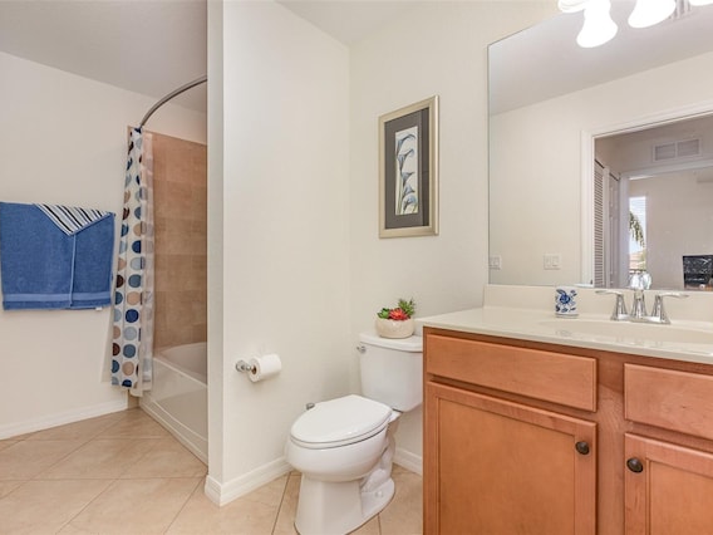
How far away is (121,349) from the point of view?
249 cm

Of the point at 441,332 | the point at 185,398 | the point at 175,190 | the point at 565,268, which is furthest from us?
the point at 175,190

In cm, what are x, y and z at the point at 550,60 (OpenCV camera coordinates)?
(79, -84, 146)

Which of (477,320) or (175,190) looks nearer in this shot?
(477,320)

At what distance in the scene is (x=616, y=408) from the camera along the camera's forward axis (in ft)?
2.83

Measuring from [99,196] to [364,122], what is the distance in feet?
6.53

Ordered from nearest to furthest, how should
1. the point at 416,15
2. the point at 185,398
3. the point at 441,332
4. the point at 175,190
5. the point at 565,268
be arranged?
the point at 441,332 → the point at 565,268 → the point at 416,15 → the point at 185,398 → the point at 175,190

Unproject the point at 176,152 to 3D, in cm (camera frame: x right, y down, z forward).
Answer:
(-144, -92, 291)

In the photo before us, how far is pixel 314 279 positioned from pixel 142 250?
139cm

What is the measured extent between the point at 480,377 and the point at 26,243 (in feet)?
9.08

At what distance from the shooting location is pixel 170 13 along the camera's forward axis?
6.30 feet

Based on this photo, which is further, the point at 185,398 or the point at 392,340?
the point at 185,398

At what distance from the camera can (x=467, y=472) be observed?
1118mm

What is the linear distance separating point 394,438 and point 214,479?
35.4 inches

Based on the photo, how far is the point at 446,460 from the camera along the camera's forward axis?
1.18 meters

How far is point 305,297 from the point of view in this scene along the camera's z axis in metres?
1.96

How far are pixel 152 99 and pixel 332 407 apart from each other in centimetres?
274

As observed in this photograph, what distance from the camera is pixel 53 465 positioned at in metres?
1.92

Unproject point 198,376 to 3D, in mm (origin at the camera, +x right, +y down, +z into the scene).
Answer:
(-963, 665, 2220)

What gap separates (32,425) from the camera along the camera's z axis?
91.7 inches

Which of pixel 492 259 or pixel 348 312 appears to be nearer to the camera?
pixel 492 259

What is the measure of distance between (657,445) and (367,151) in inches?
70.0

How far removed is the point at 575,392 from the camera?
91 centimetres
